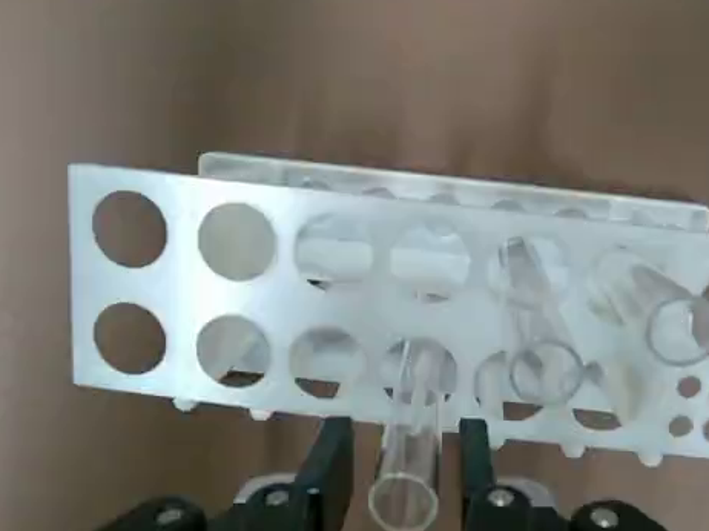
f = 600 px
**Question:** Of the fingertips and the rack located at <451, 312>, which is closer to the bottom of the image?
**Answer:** The fingertips.

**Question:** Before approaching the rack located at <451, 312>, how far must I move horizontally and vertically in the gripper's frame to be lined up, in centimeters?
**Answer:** Right 1.2 cm; up 3.3 cm.

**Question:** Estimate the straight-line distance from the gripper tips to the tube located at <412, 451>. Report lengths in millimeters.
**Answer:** About 18 mm.

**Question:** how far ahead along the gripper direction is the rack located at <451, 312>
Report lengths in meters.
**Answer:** About 0.019 m.

